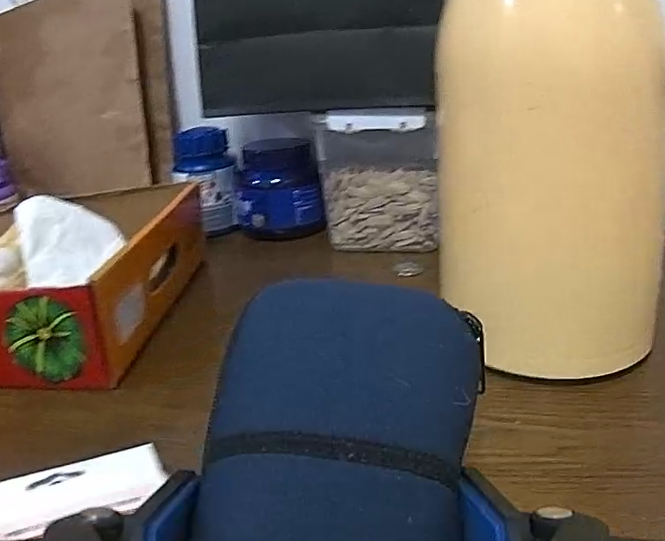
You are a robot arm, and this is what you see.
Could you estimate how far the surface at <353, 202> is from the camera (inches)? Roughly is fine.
21 inches.
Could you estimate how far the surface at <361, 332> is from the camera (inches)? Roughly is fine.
6 inches.
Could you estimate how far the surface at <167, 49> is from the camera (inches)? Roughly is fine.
24 inches.
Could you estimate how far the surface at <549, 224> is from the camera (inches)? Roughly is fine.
13 inches.
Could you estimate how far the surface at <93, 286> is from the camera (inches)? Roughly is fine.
14 inches.
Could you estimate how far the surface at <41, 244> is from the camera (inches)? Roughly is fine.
16 inches.
